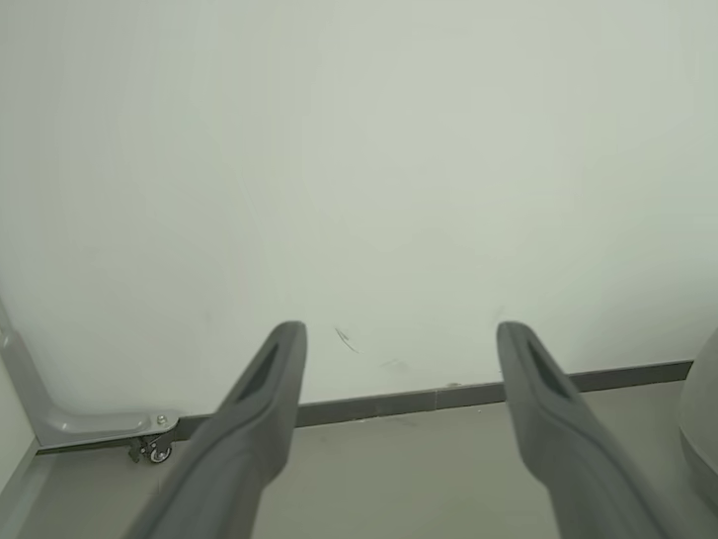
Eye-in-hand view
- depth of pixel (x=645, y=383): 35.4 inches
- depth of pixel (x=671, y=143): 27.8 inches
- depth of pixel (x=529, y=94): 26.1 inches
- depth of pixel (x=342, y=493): 29.1 inches
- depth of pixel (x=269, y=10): 23.8 inches
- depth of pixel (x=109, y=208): 27.3 inches
